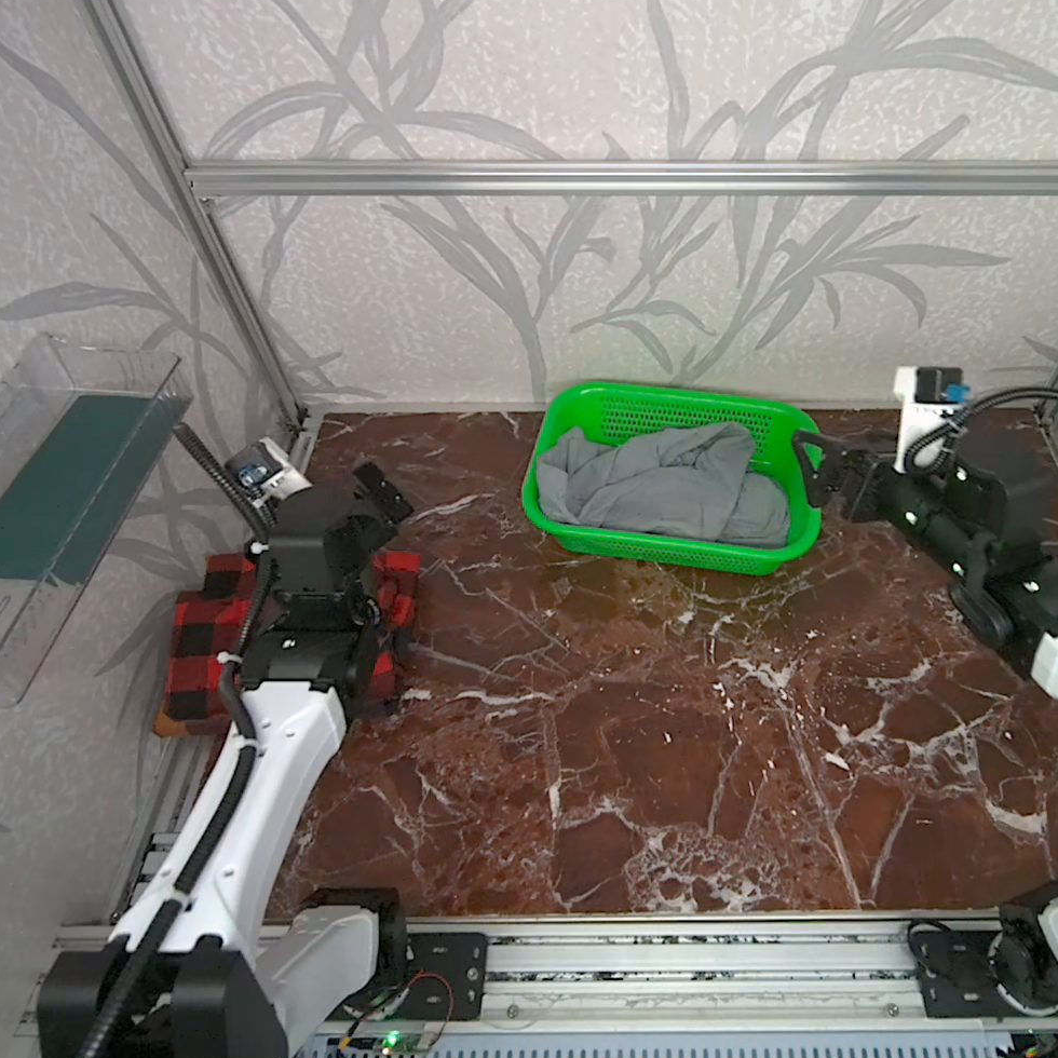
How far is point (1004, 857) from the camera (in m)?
0.830
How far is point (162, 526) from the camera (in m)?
0.968
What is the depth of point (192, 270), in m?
1.028
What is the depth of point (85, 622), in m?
0.834
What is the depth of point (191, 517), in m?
1.032
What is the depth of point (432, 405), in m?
1.288
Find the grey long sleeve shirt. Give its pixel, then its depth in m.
(694, 482), 1.092 m
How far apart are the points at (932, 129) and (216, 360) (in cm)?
97.6
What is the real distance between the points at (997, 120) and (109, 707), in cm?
121.2
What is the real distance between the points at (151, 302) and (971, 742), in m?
1.091
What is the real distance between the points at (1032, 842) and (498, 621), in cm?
65.4
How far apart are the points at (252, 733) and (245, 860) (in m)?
0.088
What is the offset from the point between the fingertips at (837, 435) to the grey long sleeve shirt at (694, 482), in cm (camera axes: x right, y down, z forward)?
-11.8, 4.7, 31.2
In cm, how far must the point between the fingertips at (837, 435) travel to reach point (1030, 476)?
23.2
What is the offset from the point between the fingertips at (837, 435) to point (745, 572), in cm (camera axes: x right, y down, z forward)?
-5.5, 16.5, 25.8
